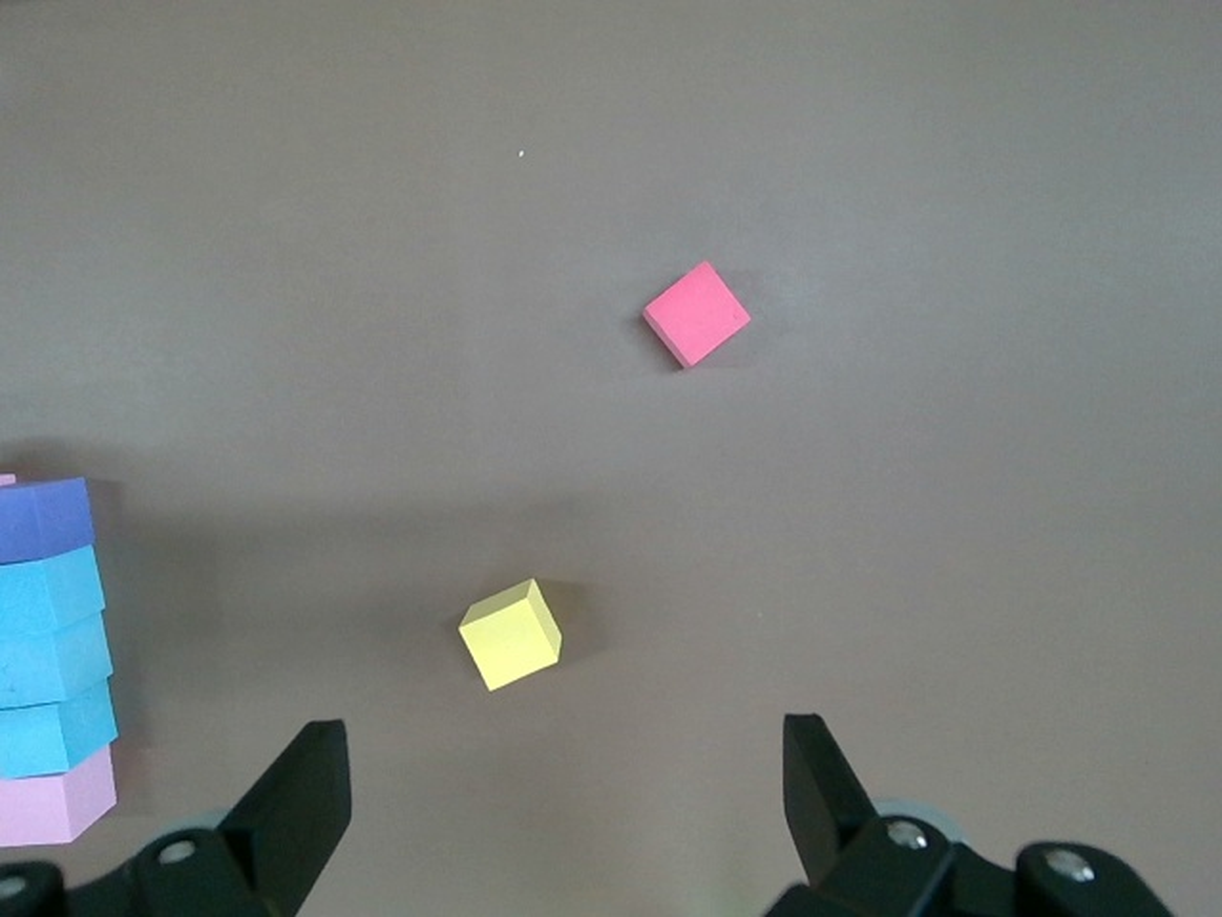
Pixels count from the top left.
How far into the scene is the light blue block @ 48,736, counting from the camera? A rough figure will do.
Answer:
Close to 0.61m.
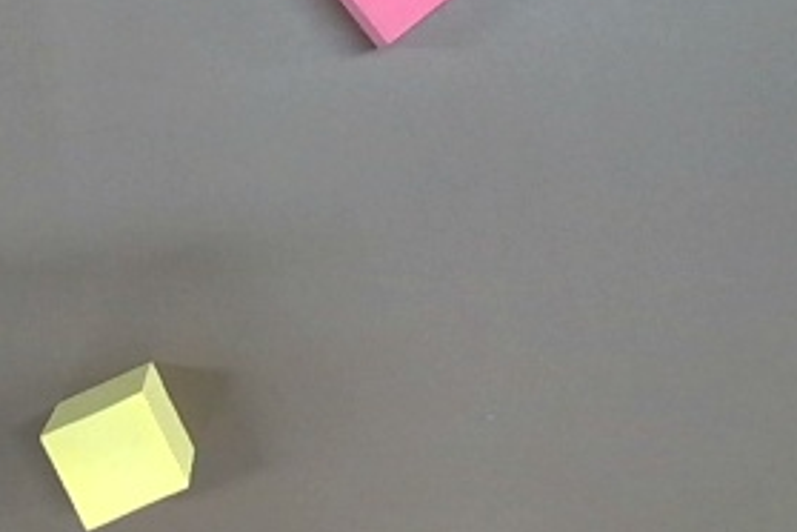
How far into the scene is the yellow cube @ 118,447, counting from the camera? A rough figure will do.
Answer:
Close to 0.60m.
